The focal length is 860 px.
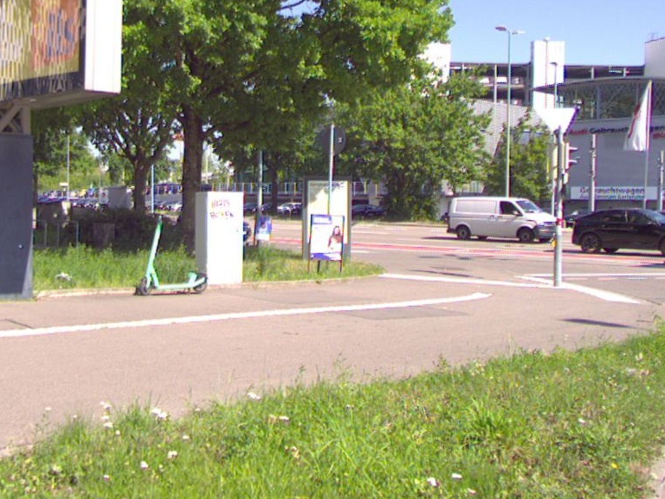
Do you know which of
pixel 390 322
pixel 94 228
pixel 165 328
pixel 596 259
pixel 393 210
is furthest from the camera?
pixel 393 210

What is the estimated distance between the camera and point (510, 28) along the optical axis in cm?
4650

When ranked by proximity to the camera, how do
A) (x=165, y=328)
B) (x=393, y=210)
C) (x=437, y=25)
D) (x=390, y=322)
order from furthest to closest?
(x=393, y=210) → (x=437, y=25) → (x=390, y=322) → (x=165, y=328)

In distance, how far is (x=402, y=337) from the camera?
9473mm

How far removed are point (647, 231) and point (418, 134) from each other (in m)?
31.3

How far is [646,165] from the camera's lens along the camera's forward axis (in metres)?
74.9

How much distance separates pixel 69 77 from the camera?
9.10 meters

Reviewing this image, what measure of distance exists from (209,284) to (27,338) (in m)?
5.68

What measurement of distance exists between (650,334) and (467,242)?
92.0ft

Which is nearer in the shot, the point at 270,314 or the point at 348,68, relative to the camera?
the point at 270,314

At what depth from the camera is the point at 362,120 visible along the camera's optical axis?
207 ft

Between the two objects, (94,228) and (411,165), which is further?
(411,165)

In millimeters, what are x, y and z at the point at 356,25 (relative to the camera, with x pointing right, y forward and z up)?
(533, 21175, 5227)

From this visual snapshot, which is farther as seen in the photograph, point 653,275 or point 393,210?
point 393,210

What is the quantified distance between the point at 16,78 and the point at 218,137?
14106 millimetres

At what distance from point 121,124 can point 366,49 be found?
1584cm

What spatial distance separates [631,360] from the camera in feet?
27.3

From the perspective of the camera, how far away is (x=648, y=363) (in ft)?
27.8

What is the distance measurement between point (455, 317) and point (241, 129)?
13424 mm

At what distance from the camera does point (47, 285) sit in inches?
466

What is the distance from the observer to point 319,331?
948 centimetres

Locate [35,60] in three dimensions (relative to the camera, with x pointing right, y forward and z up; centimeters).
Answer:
(-355, 986, 220)

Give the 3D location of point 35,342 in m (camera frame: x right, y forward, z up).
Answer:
(-2.81, 7.87, -0.86)
